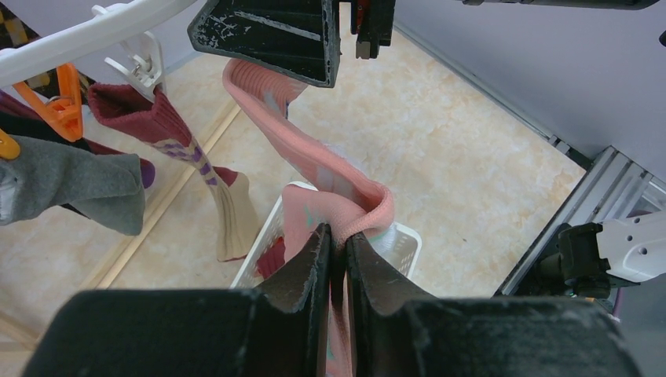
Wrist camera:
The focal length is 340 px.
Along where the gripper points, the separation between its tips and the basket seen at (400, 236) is 18 centimeters.
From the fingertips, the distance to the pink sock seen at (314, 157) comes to 4 centimeters.
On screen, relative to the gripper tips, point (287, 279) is lower.
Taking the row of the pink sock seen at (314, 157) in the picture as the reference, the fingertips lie below it.
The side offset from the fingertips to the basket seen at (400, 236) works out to 9 centimeters to the right.
